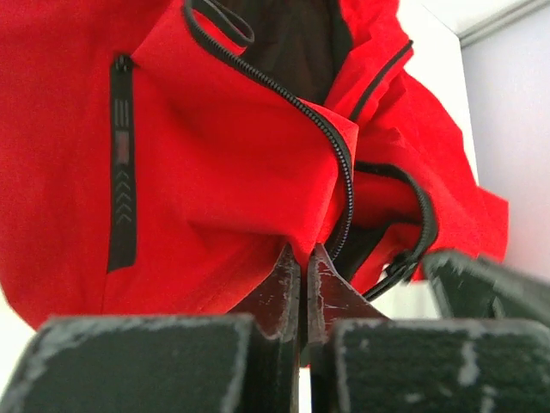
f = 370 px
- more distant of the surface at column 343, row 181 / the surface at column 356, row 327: the surface at column 343, row 181
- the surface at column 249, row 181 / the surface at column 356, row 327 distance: 0.129 m
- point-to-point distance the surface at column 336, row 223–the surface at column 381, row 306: 0.362 m
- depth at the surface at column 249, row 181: 0.159 m
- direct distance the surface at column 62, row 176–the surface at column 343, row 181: 0.198 m
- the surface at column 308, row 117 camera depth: 0.141 m
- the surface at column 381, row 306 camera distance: 0.473 m
